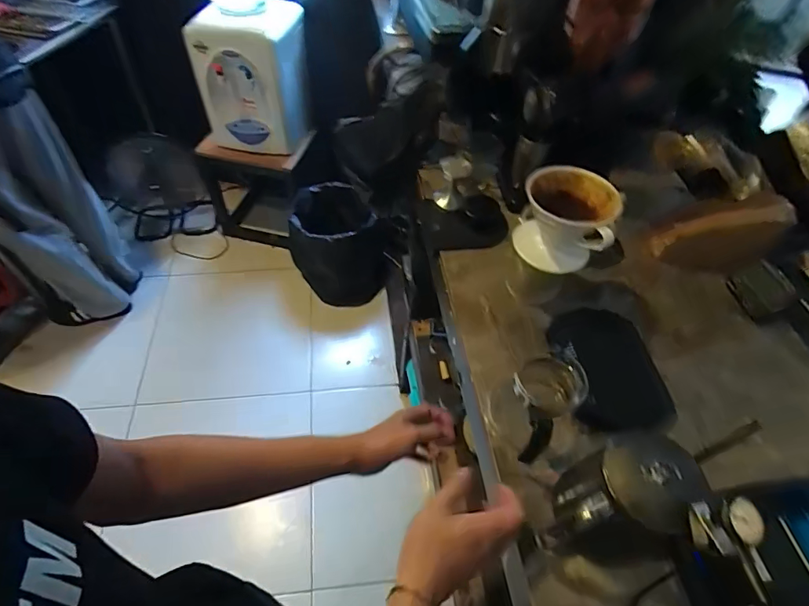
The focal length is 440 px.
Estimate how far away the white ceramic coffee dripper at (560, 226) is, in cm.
59.3
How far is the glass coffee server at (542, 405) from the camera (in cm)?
52.8
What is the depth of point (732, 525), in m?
0.340
